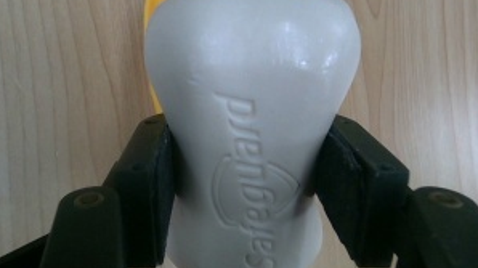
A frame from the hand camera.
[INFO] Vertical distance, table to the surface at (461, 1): 0.0cm.
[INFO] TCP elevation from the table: 8.2cm.
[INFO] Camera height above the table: 19.0cm.
